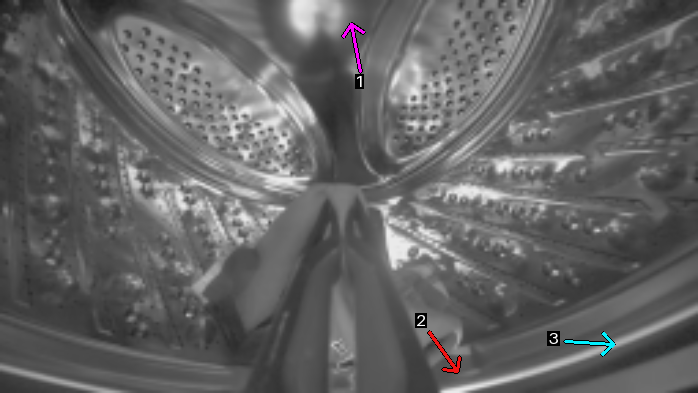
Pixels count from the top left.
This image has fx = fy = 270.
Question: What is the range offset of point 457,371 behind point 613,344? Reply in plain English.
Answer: 0.040 m, approximately.

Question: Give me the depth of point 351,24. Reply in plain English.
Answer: Depth: 0.295 m.

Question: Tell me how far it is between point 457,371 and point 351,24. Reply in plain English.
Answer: approx 0.328 m

